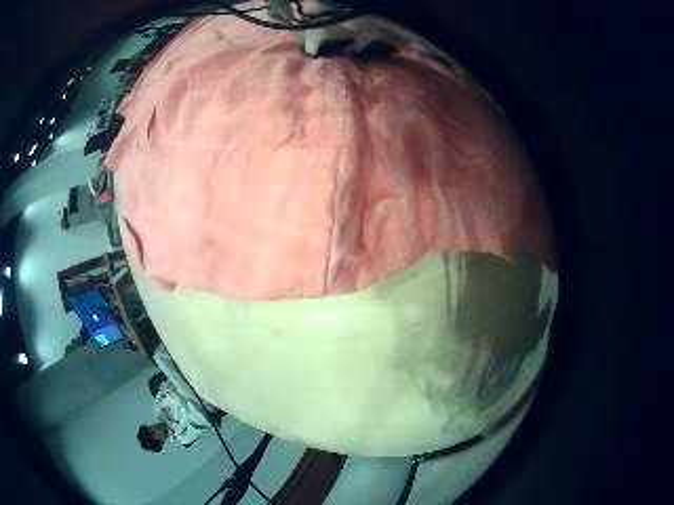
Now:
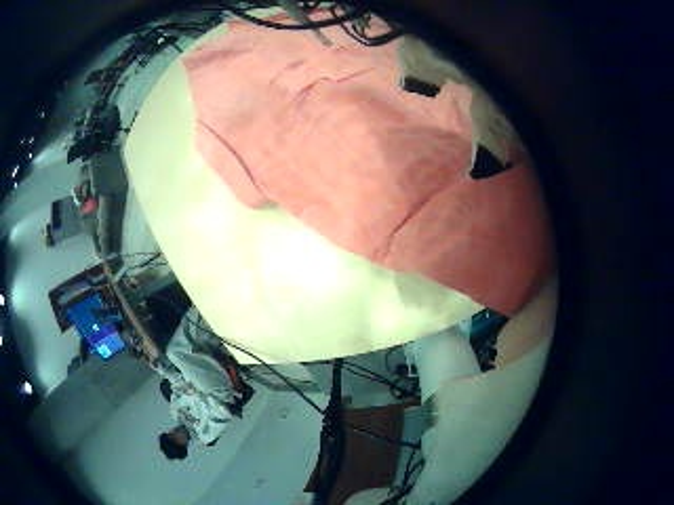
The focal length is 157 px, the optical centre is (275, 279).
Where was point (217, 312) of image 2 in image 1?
[172, 351]
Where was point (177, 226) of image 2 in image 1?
[136, 267]
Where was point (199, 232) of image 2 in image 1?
[146, 282]
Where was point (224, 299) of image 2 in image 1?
[173, 345]
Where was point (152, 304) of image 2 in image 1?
hidden
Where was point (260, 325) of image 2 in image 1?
[199, 378]
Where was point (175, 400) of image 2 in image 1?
[160, 399]
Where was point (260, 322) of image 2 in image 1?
[199, 377]
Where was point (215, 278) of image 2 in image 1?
[164, 326]
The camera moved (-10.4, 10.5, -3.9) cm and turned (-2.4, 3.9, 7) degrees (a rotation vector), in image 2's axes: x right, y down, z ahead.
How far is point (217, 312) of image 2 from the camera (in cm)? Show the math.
Same point in image 1: (172, 351)
Lens distortion: too large to triangulate
Depth: about 32.1 cm
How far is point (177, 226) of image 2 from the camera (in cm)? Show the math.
Same point in image 1: (136, 267)
Lens distortion: too large to triangulate
Depth: about 26.7 cm
